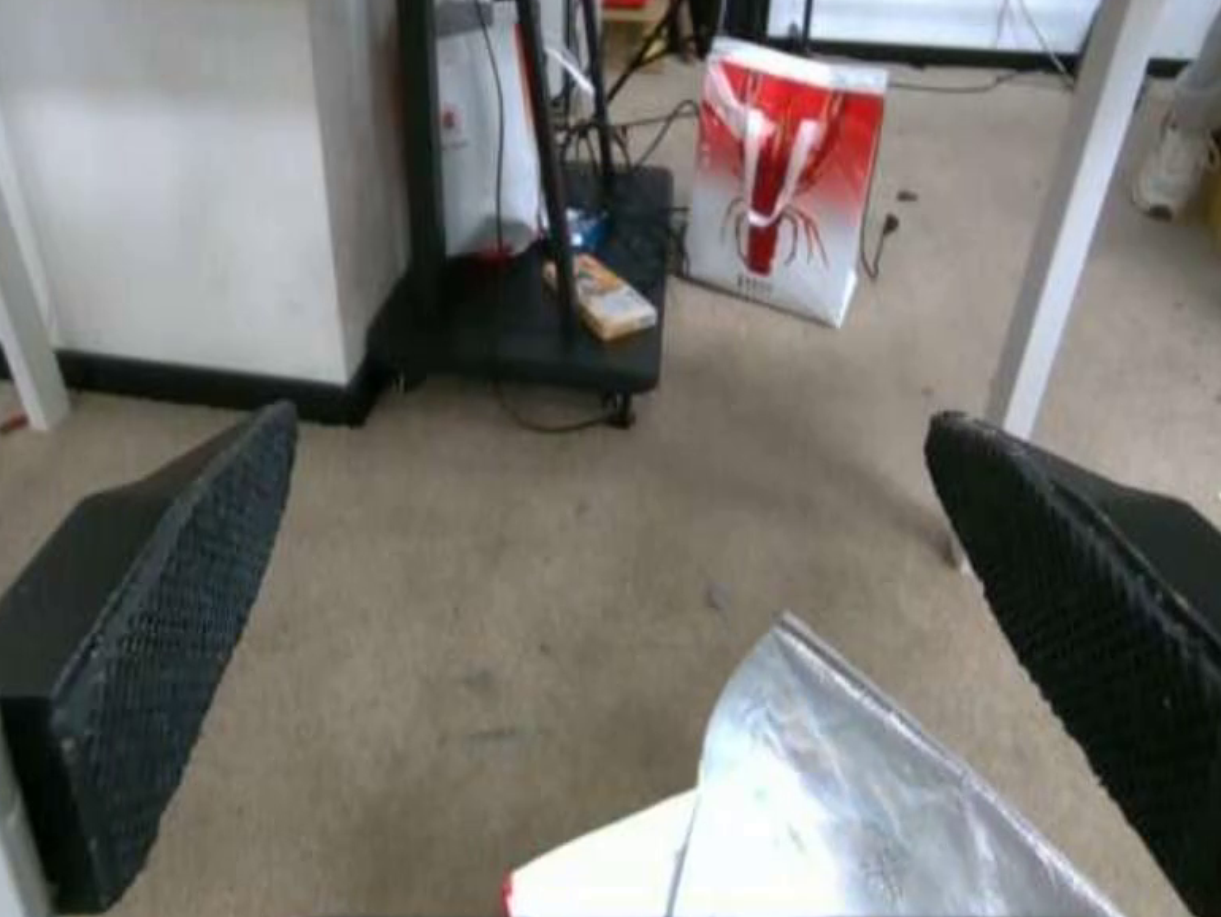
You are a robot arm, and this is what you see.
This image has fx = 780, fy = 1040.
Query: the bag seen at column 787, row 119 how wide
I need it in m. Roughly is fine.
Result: 0.3 m
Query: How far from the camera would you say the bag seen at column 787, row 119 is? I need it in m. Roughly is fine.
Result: 1.2 m
